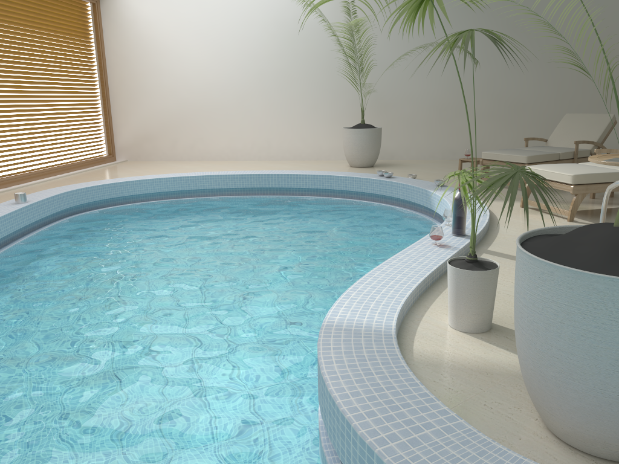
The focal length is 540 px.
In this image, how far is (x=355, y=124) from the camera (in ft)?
32.3

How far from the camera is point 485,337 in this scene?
257cm

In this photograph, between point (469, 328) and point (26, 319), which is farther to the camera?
point (26, 319)

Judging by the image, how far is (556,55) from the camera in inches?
360

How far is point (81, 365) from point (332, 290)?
70.7 inches

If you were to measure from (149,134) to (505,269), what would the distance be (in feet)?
27.4

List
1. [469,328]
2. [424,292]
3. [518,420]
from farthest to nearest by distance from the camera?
[424,292]
[469,328]
[518,420]

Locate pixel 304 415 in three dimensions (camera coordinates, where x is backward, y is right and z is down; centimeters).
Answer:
(-241, -2, 83)

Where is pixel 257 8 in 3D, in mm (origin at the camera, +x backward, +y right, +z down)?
(-9549, -931, -3990)

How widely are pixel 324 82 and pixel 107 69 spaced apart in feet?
13.6

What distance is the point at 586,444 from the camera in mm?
1681

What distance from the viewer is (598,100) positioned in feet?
30.3

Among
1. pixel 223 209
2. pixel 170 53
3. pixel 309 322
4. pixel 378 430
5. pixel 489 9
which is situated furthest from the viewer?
pixel 170 53

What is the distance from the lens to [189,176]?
25.4 feet

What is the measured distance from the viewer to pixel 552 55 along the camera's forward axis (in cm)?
915

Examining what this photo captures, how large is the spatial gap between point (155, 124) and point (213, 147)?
3.95 feet

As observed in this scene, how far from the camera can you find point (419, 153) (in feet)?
32.2

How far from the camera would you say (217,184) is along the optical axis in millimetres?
7840

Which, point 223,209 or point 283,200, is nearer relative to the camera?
point 223,209

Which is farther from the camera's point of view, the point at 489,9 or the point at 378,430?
the point at 489,9

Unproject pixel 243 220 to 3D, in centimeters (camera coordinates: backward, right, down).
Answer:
(-632, -78, -13)

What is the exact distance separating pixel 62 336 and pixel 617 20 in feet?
31.6

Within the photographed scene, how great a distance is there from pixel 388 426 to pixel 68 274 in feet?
11.6
